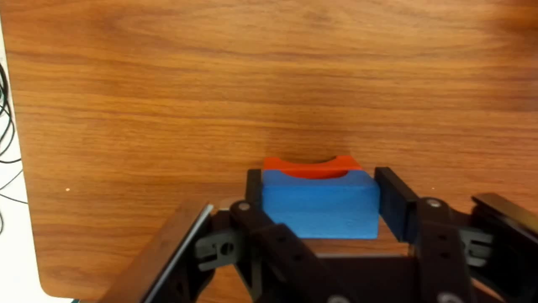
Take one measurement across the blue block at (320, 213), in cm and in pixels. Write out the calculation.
Actual size ≈ 3.0 cm
Opposite edges: (320, 179), (320, 238)
Apparent size = 238 − 179 = 59 px
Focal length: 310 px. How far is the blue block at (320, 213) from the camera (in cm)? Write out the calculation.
Distance = focal length × actual size ÷ apparent size = 310 × 3.0 ÷ 59 = 15.8 cm
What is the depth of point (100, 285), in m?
0.259
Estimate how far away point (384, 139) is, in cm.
21.9
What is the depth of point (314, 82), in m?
0.210
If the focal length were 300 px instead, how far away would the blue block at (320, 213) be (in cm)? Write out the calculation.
Distance = focal length × actual size ÷ apparent size = 300 × 3.0 ÷ 59 = 15.3 cm
